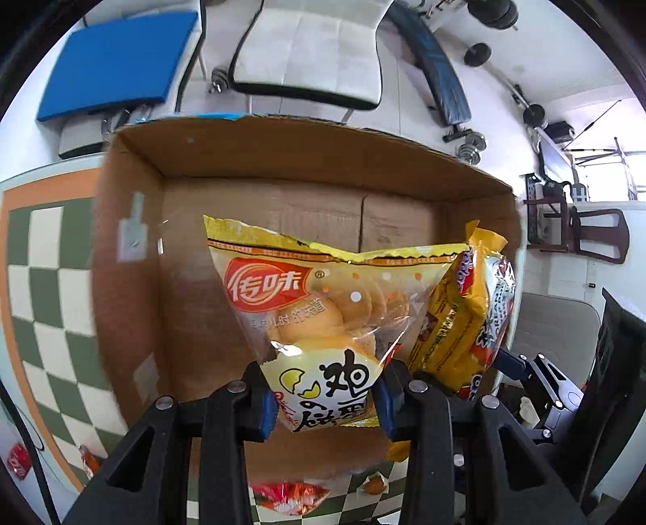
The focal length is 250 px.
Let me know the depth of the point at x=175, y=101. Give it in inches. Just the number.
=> 16.2
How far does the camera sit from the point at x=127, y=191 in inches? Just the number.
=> 4.4
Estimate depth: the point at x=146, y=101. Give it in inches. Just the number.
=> 14.2
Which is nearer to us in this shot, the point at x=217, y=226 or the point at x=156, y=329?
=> point at x=217, y=226
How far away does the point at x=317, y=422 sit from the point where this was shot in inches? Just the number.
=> 3.6
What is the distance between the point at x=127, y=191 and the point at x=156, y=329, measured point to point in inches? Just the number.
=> 4.4
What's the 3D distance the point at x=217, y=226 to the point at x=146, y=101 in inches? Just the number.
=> 22.9
